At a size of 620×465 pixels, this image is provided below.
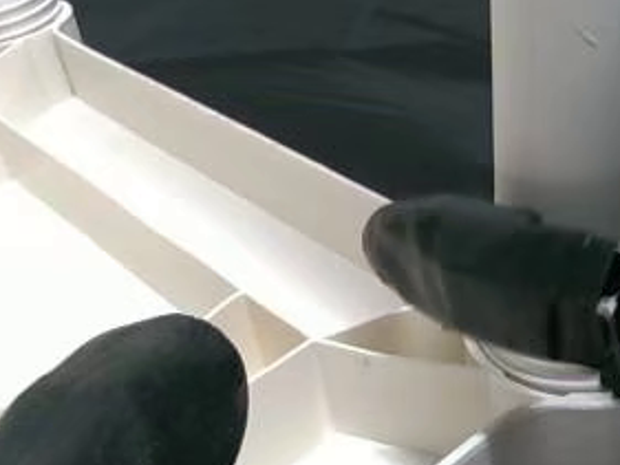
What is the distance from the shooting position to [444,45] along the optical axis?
40.6 cm

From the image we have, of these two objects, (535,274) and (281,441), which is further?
(281,441)

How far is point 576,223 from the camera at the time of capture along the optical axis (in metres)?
0.17

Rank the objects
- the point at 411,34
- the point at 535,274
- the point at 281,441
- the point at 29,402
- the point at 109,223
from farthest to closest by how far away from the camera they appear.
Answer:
the point at 411,34, the point at 109,223, the point at 281,441, the point at 535,274, the point at 29,402

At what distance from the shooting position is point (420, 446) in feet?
0.71

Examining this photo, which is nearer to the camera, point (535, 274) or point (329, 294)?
point (535, 274)

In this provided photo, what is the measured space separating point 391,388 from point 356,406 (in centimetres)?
1.3

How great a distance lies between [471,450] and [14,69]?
0.30m

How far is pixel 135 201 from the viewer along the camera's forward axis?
338 millimetres

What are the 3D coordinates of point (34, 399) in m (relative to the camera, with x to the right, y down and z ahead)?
(-0.022, 0.014, 0.077)

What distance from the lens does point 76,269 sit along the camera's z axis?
0.32 metres

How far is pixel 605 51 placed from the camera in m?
0.16

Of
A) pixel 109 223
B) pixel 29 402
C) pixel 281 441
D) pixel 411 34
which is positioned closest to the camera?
pixel 29 402

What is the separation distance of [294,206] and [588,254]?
15.5cm

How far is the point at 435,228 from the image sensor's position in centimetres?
17.3

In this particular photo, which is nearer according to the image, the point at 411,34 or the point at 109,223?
the point at 109,223

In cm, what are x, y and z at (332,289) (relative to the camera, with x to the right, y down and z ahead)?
(0.7, 1.7, 27.4)

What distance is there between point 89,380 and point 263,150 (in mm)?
225

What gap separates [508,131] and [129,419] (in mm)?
118

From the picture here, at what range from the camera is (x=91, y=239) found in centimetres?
32.9

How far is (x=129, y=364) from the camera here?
3.28 inches

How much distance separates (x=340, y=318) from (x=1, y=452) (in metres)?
0.20

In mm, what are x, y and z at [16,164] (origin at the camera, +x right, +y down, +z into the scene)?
(-113, -26, 370)
